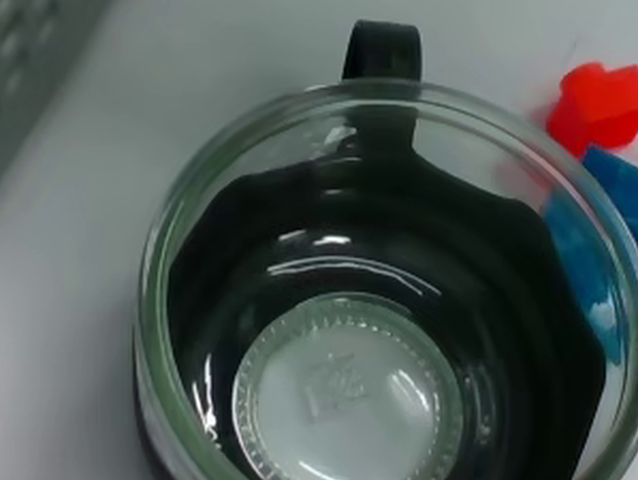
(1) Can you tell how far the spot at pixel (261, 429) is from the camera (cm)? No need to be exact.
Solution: approx. 22cm
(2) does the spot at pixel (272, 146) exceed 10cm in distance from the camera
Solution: yes
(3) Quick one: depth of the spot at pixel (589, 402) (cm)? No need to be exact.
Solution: approx. 20cm
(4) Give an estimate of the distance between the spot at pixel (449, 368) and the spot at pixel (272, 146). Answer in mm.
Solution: approx. 52mm
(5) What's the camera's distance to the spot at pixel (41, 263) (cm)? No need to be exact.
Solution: approx. 23cm
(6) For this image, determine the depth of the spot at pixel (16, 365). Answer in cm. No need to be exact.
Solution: approx. 22cm
